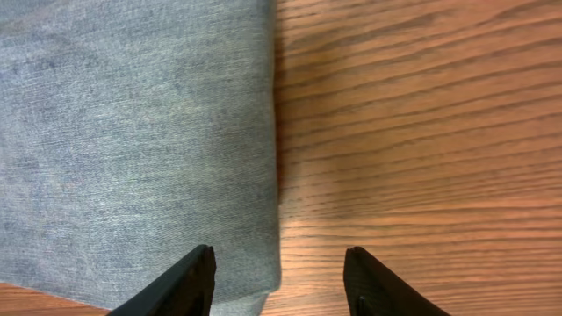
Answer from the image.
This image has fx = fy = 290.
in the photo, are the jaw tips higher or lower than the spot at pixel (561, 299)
The jaw tips are higher in the photo.

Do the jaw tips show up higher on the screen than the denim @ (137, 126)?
No.

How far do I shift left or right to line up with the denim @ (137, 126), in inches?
I'd say 3.3 inches to the left.

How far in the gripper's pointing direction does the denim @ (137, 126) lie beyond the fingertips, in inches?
3.5 inches from the fingertips.

